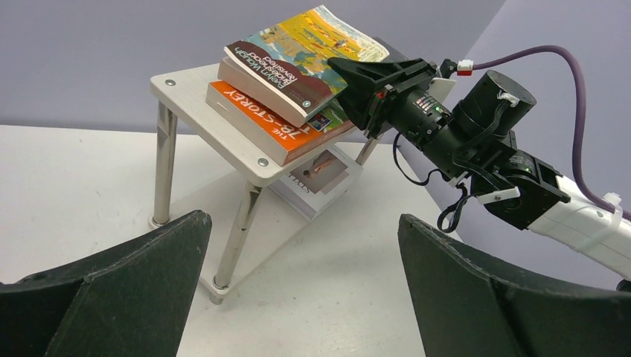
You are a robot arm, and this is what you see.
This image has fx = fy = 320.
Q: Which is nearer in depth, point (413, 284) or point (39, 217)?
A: point (413, 284)
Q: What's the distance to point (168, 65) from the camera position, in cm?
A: 69.5
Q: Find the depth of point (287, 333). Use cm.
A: 58.6
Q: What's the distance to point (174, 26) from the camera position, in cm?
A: 63.9
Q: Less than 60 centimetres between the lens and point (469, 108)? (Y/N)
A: Y
